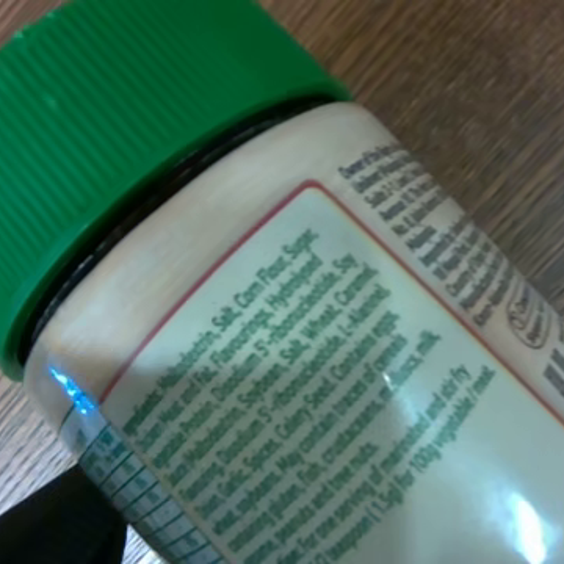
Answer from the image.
the bottle offset above or below gripper aim (wrist camera) (millimeters; use signs: + is up):
37
sideways alignment to the bottle (millimeters; use signs: + is left):
-1
